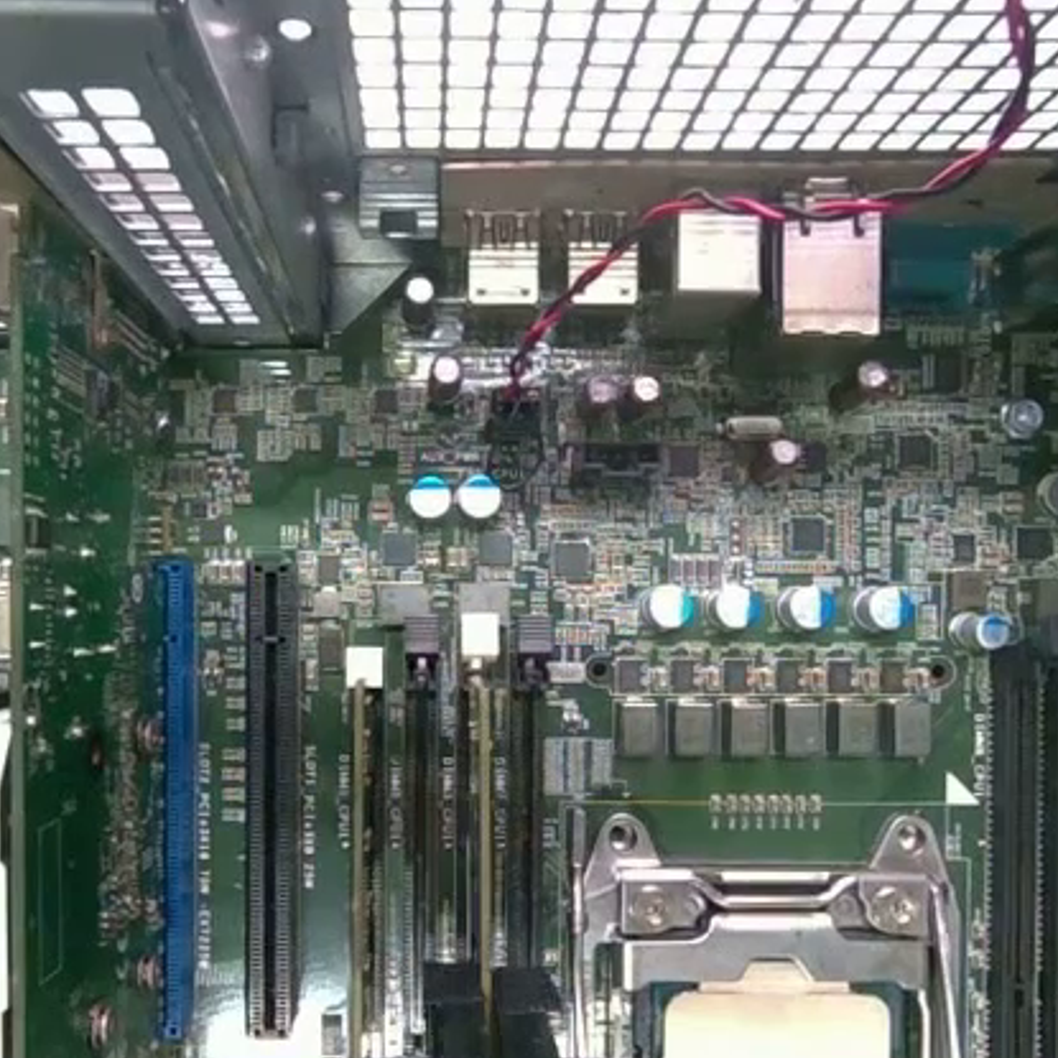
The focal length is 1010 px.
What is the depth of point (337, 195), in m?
0.173
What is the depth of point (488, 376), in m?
0.196
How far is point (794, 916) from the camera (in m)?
0.191
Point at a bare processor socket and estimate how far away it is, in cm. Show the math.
Location: (781, 954)
Edges: (577, 981), (962, 981)
Size in the image = 962 − 577 = 385 px
Physical size ≈ 7.3 cm
Distance = focal length × physical size ÷ size in the image = 1010 × 7.3 ÷ 385 = 19.2 cm
